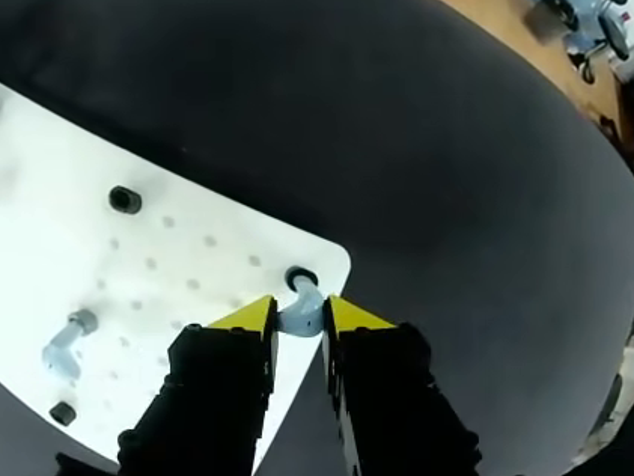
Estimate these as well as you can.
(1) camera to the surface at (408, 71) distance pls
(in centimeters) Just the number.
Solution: 15.8
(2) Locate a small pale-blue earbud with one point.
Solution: (294, 317)
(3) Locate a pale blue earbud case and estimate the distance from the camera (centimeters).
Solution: No pale blue earbud case visible
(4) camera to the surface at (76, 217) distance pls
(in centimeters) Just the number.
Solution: 11.7
